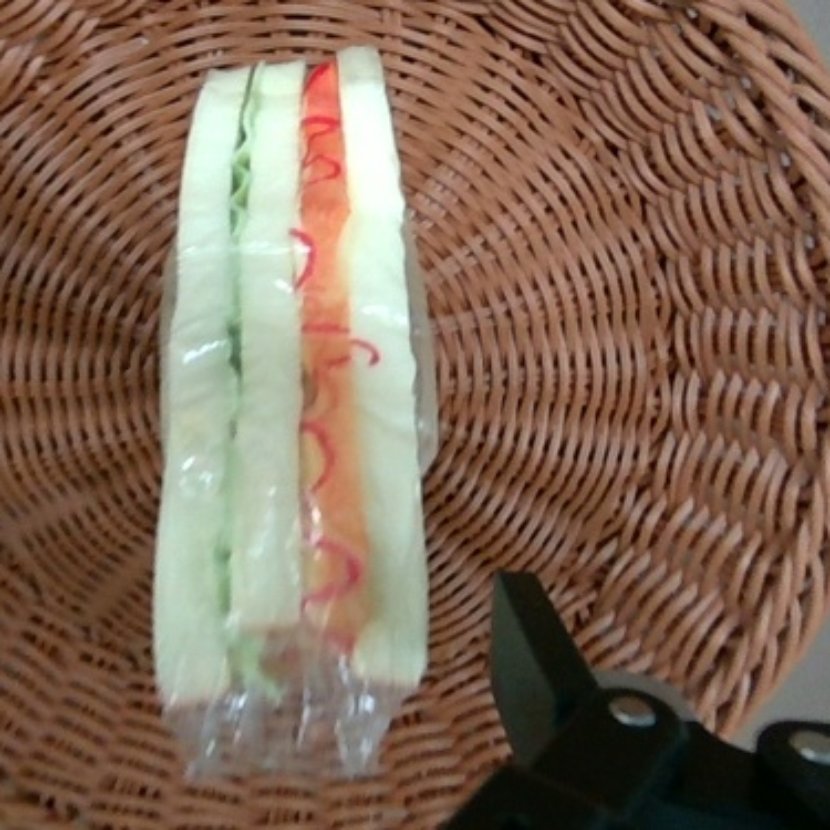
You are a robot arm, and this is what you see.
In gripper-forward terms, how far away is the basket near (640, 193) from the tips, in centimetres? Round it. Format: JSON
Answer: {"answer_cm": 9}
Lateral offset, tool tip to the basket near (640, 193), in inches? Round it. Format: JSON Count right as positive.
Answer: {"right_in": 4}
